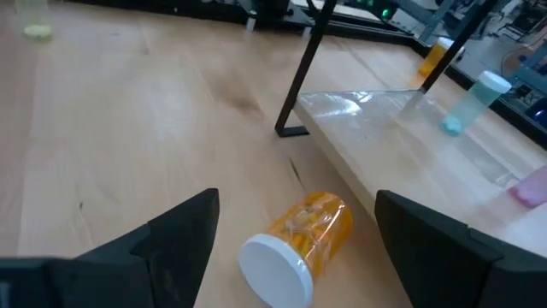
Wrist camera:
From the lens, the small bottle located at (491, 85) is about 25 centimetres away.
